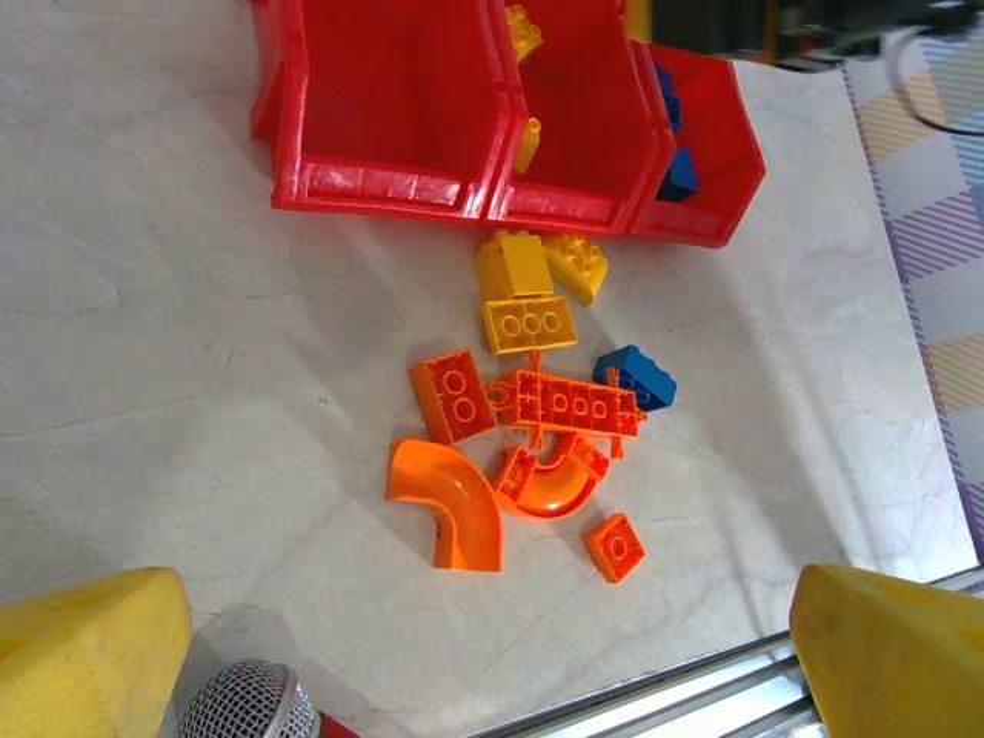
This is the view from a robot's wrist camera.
Input: In the horizontal range covered by the blue brick near (637, 377) and the orange arch, is the blue brick near (637, 377) at the left or right end?
Output: Right.
Input: In the camera's image, would moving the blue brick near (637, 377) straight to the right head it toward the orange arch?
Output: No.
Input: If y coordinates were measured upward from the bottom edge of the photo, which of the orange arch or the blue brick near (637, 377) would have the larger y?
Output: The blue brick.
Input: If the image is revealed gradually from the bottom up, which of the blue brick near (637, 377) or the orange arch appears last?
Output: The blue brick.
